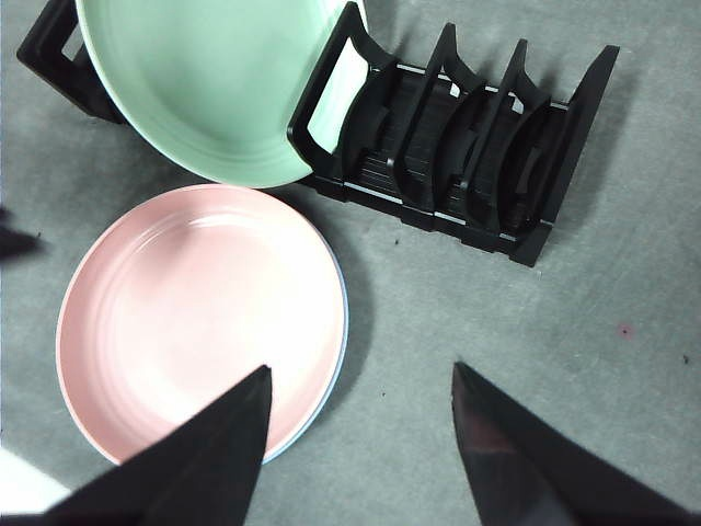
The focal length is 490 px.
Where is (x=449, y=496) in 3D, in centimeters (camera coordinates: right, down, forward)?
(5.6, 14.7, 30.9)

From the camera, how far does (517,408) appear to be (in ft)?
0.31

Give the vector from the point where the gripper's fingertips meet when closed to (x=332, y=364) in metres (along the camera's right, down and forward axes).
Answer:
(-0.018, 0.037, 0.197)

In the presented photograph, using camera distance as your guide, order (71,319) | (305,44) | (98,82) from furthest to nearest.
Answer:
(98,82) > (305,44) > (71,319)

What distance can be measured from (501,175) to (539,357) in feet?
0.40

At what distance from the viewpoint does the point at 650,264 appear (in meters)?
0.33

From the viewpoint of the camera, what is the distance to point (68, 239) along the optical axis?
1.354 feet

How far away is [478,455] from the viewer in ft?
0.33

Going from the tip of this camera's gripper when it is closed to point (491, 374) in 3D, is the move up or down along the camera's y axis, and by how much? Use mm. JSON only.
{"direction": "down", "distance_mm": 45}

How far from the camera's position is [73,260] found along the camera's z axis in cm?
40.6

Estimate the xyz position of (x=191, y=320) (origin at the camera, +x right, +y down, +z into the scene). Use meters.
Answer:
(-0.124, 0.044, 0.364)

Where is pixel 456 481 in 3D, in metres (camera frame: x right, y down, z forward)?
(0.061, 0.138, 0.311)

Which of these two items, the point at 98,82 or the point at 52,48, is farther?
the point at 98,82

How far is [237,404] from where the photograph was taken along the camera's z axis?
99 millimetres

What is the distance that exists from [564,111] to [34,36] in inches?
15.02

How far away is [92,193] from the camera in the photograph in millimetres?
421

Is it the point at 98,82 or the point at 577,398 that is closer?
the point at 577,398

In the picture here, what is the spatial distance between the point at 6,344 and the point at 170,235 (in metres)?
0.17

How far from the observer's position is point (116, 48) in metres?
0.28

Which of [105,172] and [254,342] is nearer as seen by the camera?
[254,342]

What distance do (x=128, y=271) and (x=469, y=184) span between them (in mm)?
255

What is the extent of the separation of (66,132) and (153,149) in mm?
92

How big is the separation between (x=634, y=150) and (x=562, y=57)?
92 mm

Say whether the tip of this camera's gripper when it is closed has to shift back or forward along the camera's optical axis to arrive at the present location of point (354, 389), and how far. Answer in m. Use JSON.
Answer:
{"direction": "forward", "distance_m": 0.215}

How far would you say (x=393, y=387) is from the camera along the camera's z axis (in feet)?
1.09

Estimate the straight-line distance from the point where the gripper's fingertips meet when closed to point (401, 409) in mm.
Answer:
219

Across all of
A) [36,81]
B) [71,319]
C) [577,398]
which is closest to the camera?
[577,398]
